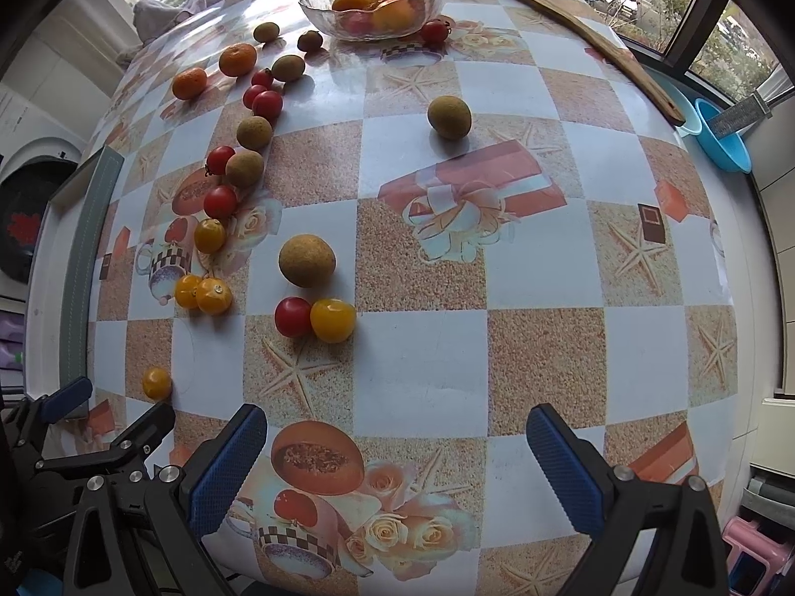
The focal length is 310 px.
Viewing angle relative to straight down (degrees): 13 degrees
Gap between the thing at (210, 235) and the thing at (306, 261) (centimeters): 5.3 cm
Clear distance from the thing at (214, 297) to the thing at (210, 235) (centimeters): 2.0 cm
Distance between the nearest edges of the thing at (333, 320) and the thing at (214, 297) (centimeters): 5.7 cm
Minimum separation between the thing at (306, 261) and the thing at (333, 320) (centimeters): 1.0 cm
